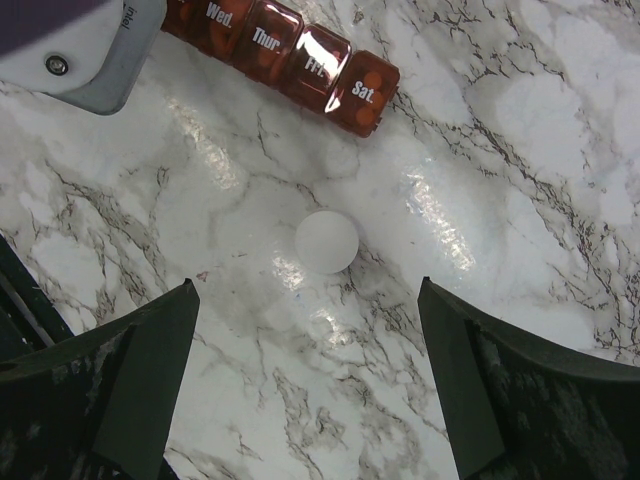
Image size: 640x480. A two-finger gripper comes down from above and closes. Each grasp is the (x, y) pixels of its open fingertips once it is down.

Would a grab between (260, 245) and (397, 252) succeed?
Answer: Yes

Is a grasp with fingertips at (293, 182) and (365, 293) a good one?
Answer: Yes

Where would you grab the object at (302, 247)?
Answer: [[282, 221], [372, 260]]

